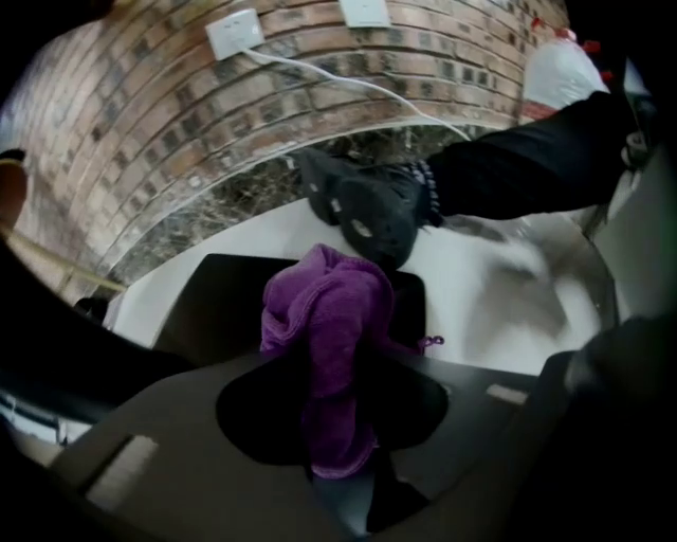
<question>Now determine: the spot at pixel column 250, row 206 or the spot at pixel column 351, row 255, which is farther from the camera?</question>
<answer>spot at pixel column 250, row 206</answer>
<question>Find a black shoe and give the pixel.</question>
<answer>column 366, row 200</answer>
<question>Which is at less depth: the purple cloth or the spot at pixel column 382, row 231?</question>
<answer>purple cloth</answer>
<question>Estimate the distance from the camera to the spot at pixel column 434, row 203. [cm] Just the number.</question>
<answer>18.2</answer>
